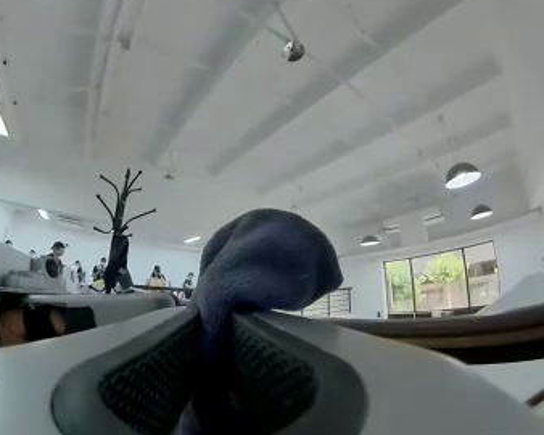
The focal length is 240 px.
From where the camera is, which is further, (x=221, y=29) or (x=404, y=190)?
(x=404, y=190)

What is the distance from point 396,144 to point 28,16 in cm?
647.0

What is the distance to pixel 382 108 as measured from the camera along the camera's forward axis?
4028mm

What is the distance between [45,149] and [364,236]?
8.739m

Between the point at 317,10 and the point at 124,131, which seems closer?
the point at 317,10

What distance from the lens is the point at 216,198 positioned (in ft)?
20.117

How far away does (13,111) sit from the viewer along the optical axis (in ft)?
8.339

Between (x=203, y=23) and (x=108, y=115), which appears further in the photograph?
(x=108, y=115)

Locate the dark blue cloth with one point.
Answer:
(258, 255)

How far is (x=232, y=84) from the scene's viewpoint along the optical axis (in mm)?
3389

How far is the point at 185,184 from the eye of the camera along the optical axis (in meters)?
5.540

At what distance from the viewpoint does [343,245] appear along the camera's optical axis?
25.814 feet

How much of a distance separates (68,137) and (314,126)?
4933mm

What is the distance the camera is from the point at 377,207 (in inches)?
271.90

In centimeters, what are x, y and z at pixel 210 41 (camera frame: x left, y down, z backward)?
(69.8, -226.1, -258.1)

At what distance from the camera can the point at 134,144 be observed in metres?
4.317

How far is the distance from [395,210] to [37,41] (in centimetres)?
853.7

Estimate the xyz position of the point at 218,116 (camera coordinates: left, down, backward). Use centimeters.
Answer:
(92.0, -180.9, -406.9)
